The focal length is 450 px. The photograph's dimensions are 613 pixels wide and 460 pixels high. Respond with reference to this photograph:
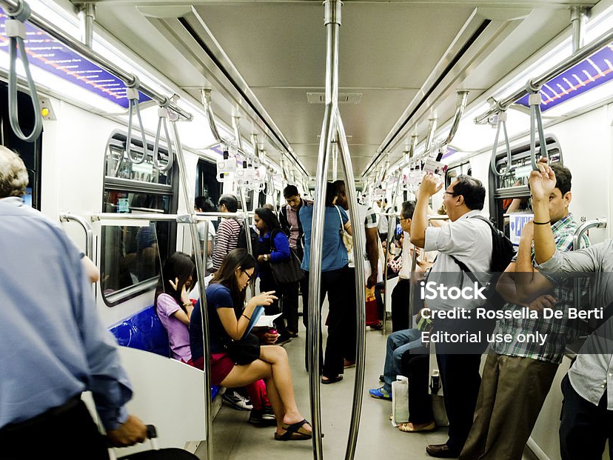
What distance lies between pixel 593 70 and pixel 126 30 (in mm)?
2155

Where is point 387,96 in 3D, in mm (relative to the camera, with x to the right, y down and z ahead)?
(444, -727, 2403)

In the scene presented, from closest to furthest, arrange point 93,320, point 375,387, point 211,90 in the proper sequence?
point 93,320, point 211,90, point 375,387

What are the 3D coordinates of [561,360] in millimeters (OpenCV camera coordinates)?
(1195, 610, 2015)

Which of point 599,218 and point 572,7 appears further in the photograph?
point 599,218

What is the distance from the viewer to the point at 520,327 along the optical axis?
2.05 metres

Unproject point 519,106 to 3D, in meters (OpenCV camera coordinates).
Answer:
(1.33, -0.77, 2.70)

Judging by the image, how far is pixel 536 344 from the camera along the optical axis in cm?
201

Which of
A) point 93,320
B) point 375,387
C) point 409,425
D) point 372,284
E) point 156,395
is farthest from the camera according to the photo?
point 372,284

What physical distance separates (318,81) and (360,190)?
712 centimetres

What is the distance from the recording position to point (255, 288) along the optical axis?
399 centimetres

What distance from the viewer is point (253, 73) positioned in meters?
2.07

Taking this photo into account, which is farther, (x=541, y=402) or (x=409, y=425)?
(x=409, y=425)

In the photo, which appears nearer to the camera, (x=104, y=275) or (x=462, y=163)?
(x=104, y=275)

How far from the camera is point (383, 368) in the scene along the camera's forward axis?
396 cm

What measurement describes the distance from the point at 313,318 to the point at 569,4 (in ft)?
4.23

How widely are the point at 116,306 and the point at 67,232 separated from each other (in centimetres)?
81

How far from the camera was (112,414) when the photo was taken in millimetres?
1326

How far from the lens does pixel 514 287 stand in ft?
6.81

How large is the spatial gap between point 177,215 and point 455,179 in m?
1.62

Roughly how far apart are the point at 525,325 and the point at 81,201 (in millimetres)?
2516

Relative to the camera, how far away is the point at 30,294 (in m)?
1.11

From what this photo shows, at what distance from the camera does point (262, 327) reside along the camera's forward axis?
10.9 feet
